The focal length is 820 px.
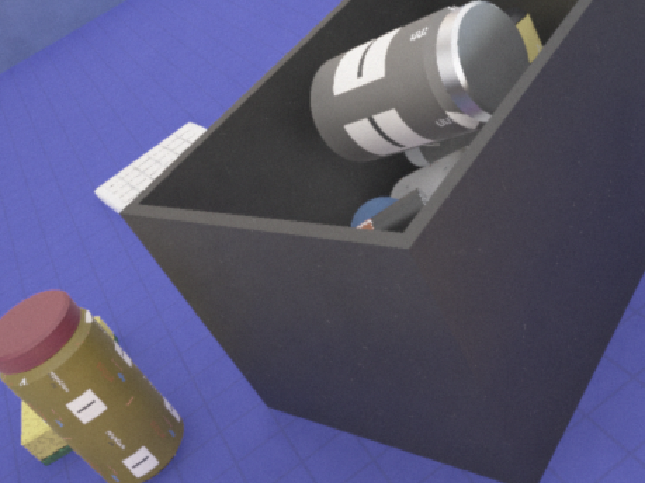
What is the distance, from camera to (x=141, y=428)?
52.3 centimetres

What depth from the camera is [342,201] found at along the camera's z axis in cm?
56.6

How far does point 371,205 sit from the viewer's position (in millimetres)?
457

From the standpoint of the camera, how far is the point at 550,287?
399 millimetres

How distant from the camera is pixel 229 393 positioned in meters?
0.573

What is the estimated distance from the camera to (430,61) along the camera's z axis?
429mm

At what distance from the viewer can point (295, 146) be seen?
53.1 cm

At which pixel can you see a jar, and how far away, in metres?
(419,83), 0.435 metres

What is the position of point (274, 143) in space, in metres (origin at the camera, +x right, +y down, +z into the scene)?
(-0.029, -0.061, 0.518)

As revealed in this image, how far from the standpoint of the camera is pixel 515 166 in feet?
1.198

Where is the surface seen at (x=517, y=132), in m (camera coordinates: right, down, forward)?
(0.088, -0.049, 0.364)
